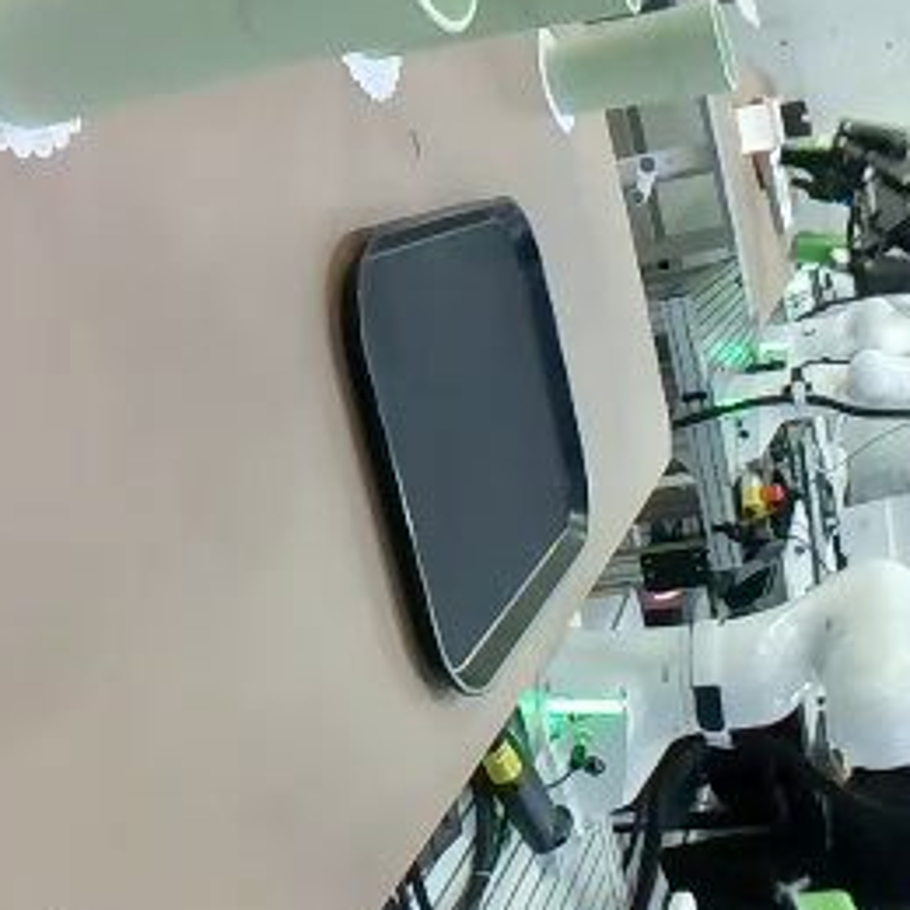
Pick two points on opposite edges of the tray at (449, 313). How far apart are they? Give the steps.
Real size ≈ 26.4 cm
Edges: (425, 219), (519, 639)
Apparent size = √((519 - 425)² + (639 - 219)²) = 430 px
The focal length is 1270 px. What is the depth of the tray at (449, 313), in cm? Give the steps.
Distance from the camera = focal length × real size / apparent size = 1270 × 26.4 / 430 = 78.0 cm
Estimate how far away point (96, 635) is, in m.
0.423
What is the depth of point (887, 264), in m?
0.846
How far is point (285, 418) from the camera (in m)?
0.568
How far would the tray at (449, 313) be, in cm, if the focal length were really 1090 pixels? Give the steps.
Distance from the camera = focal length × real size / apparent size = 1090 × 26.4 / 430 = 66.9 cm
